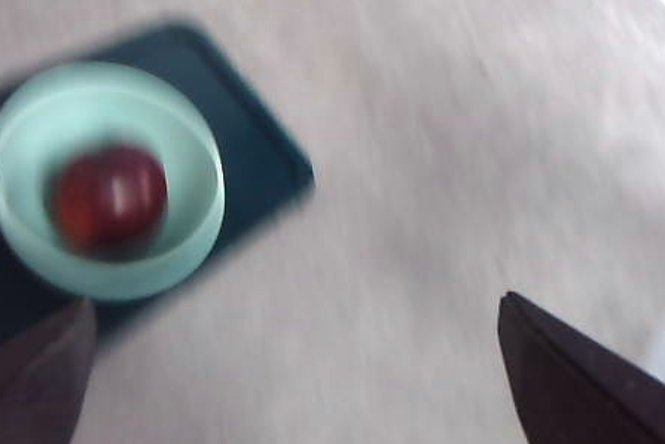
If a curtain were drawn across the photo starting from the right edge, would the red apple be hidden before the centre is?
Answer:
no
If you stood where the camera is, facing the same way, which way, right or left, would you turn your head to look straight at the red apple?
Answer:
left
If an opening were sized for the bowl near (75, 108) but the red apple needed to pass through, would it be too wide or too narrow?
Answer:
too wide
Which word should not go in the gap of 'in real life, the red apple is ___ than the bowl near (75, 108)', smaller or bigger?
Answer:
bigger
